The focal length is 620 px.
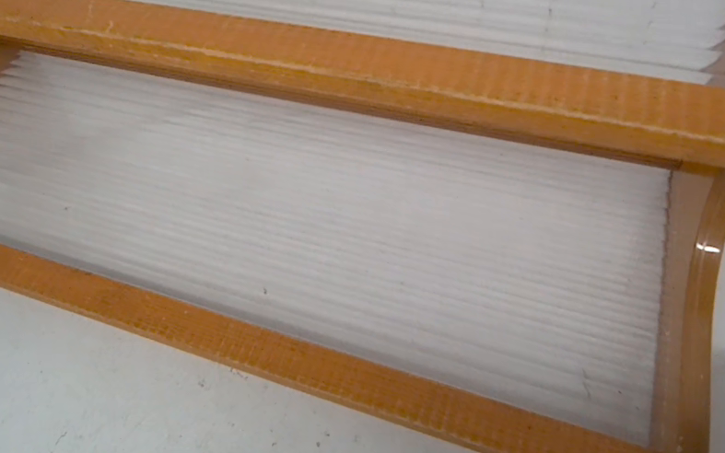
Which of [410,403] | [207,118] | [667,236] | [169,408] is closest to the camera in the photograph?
[410,403]

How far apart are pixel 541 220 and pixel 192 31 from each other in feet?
0.708

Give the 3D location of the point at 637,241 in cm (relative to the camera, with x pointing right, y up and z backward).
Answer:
(14.4, -0.7, -33.3)

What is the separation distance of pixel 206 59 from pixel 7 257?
0.208m

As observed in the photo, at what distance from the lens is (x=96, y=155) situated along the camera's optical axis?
405 millimetres

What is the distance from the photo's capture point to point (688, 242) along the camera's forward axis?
0.279m

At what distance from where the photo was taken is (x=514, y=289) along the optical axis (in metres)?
0.323

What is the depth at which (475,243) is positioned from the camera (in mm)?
340

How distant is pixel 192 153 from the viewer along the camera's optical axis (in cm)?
39.8

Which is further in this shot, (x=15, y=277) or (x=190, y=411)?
(x=15, y=277)

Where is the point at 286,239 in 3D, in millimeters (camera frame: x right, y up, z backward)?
(-44, -7, -352)

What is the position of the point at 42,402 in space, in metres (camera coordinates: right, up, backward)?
(-0.163, -0.083, -0.308)

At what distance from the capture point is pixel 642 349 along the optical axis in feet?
0.979

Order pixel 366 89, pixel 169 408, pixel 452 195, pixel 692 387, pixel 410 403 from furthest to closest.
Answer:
pixel 452 195, pixel 169 408, pixel 410 403, pixel 692 387, pixel 366 89

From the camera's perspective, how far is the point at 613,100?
173mm

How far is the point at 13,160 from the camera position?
16.09 inches

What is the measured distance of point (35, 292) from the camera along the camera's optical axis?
0.323 meters

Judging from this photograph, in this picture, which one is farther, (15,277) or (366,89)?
(15,277)

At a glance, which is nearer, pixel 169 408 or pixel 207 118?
pixel 169 408

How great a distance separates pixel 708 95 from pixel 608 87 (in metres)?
0.026

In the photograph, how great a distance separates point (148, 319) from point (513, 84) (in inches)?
8.52

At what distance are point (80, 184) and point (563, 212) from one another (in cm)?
29.7

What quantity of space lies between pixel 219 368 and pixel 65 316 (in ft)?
0.319
